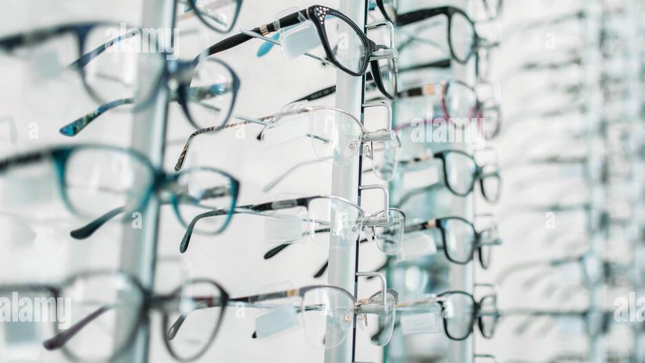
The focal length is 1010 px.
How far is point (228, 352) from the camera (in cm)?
66.1
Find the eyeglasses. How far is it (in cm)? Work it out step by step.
Location: (323, 135)
Edge pixels: (191, 134), (399, 144)
Apparent size = √((399 - 191)² + (144 - 134)²) = 208 px
Actual size ≈ 11.7 cm
Depth = focal length × actual size / apparent size = 1010 × 11.7 / 208 = 56.8 cm
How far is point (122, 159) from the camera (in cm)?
49.2
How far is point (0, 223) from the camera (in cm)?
52.1
